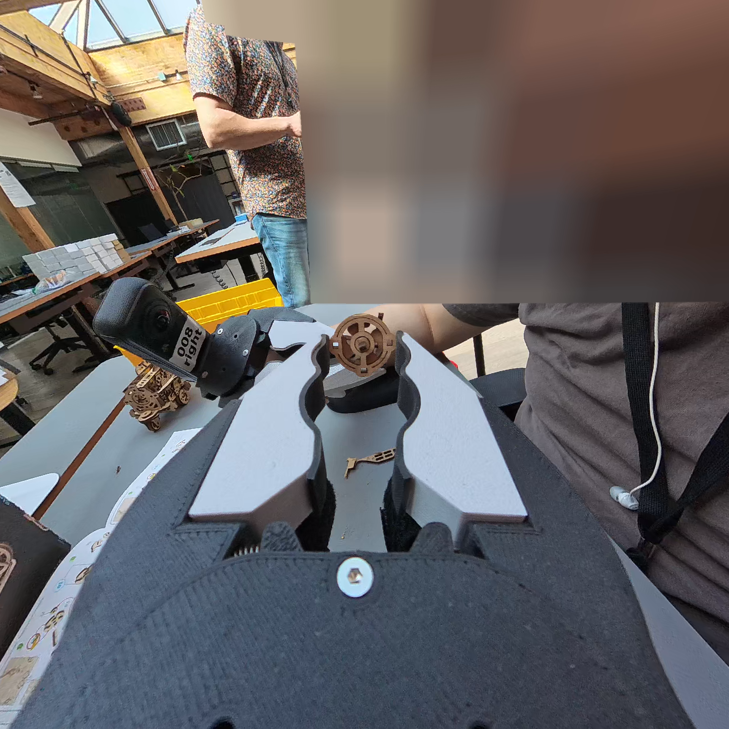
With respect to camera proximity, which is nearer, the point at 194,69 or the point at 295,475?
the point at 295,475

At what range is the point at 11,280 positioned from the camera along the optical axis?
4.34 meters

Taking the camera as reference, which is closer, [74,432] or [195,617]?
[195,617]

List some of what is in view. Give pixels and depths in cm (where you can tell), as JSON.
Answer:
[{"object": "standing person", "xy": [252, 138], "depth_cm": 107.6}, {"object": "instruction sheet", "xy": [122, 507]}, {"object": "built wooden model", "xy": [155, 390], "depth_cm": 47.9}, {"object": "yellow bin", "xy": [232, 303], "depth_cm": 75.5}]

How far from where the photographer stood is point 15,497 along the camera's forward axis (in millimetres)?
413

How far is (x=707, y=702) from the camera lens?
0.17 meters

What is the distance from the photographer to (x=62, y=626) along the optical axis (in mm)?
258

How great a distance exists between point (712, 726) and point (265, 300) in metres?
0.83

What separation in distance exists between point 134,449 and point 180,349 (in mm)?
329

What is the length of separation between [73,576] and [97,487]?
14.8cm

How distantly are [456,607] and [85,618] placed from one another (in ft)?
0.19

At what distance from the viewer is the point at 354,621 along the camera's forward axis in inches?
1.78

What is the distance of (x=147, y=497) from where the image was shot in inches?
2.65

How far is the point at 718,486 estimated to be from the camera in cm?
18.4

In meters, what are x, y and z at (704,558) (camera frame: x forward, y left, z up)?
(0.202, -0.224, -0.128)

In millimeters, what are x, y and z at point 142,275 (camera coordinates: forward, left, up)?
(3886, 2815, 1136)

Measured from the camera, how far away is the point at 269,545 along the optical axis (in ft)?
0.19

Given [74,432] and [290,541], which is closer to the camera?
[290,541]
